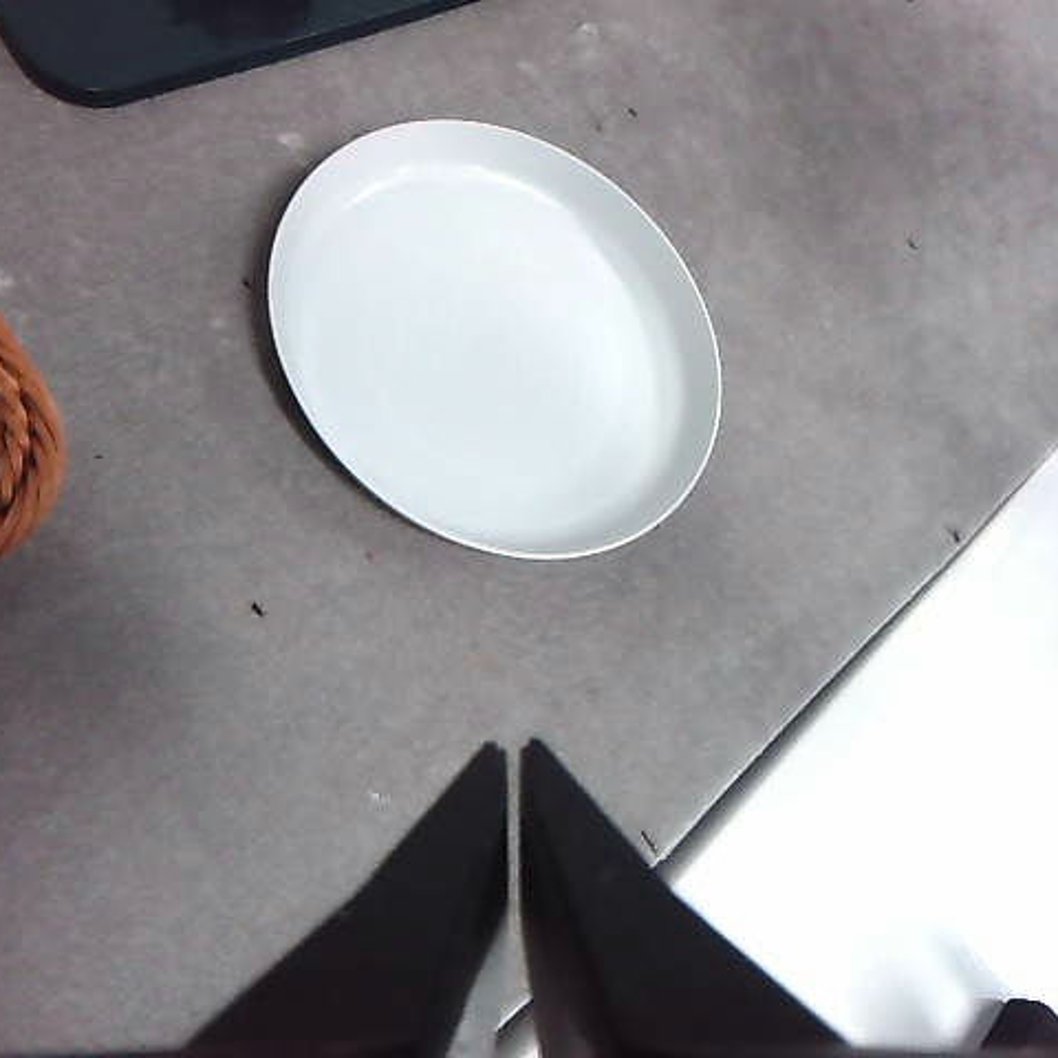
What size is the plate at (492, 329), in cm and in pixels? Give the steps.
True size ~ 18.9 cm
Opposite edges: (309, 175), (680, 505)
Apparent size = sqrt((680 - 309)**2 + (505 - 175)**2) = 497 px
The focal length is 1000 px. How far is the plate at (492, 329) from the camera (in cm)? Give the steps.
Distance from the camera = focal length * true size / apparent size = 1000 * 18.9 / 497 = 38.0 cm
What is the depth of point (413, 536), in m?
0.360
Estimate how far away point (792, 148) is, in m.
0.516
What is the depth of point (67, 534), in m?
0.314
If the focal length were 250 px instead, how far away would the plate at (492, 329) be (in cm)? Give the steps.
Distance from the camera = focal length * true size / apparent size = 250 * 18.9 / 497 = 9.5 cm
